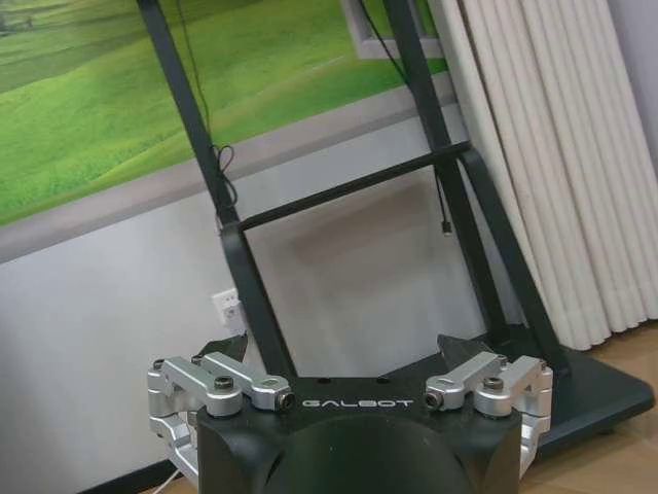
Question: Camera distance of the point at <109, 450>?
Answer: 104.9 cm

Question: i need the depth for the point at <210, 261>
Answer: 101.9 cm

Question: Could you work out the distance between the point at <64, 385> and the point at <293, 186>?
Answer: 77.5 cm

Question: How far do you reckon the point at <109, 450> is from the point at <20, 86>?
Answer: 92.9 cm

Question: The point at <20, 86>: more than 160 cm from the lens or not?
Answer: no

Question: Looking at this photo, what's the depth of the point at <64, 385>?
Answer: 102.0 cm

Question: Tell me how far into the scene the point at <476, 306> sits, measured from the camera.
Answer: 109.4 cm

